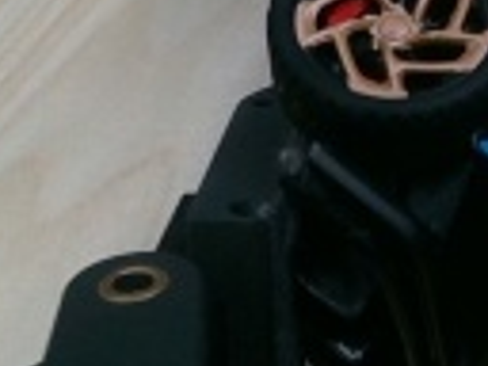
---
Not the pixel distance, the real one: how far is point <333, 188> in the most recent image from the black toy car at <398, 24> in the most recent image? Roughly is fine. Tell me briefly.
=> About 0.02 meters.
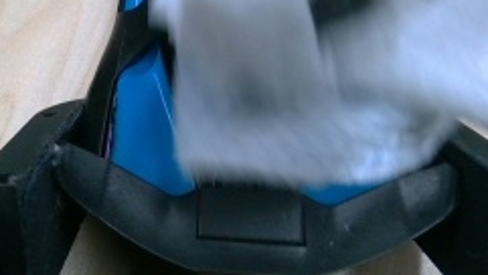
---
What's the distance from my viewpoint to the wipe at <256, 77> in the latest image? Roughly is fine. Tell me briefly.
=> Approximately 0.06 meters.
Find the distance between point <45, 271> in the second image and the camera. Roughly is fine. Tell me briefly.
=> Close to 0.07 meters.
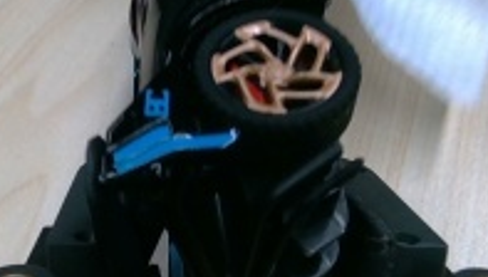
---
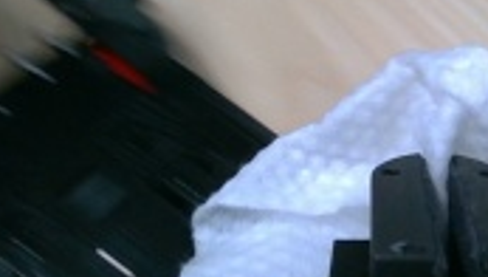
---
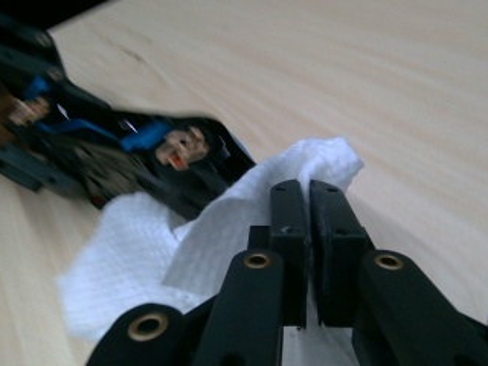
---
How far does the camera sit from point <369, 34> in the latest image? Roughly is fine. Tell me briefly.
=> Point <369, 34> in the latest image sits about 0.25 meters away.
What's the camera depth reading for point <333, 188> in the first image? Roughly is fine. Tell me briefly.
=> About 0.08 meters from the camera.
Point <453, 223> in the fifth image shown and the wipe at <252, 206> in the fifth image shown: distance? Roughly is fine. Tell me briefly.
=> Around 0.09 meters.
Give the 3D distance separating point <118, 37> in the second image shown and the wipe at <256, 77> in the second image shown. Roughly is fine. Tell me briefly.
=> Somewhere around 0.04 meters.
